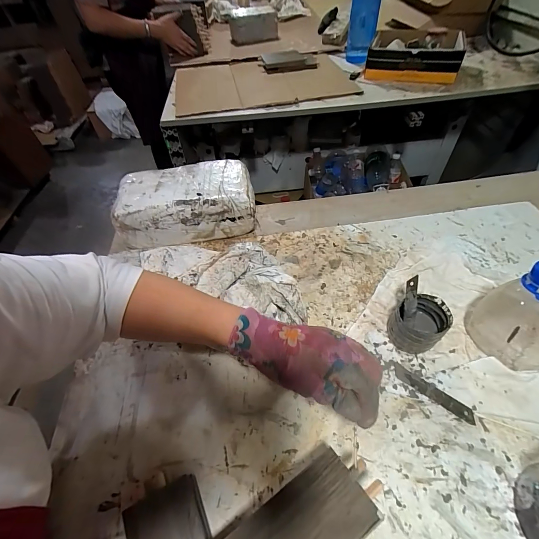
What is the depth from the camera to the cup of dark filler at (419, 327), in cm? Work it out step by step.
Edges: (387, 322), (452, 322)
Real size parallel to the image plane: about 8.8 cm
Apparent size = 452 - 387 = 65 px
Focal length: about 300 px
Depth = focal length * real size / apparent size = 300 * 8.8 / 65 = 40.6 cm
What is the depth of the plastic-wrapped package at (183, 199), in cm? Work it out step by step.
Edges: (111, 214), (254, 194)
Real size parallel to the image plane: about 27.2 cm
Apparent size = sqrt((254 - 111)^2 + (214 - 194)^2) = 144 px
Depth = focal length * real size / apparent size = 300 * 27.2 / 144 = 56.7 cm
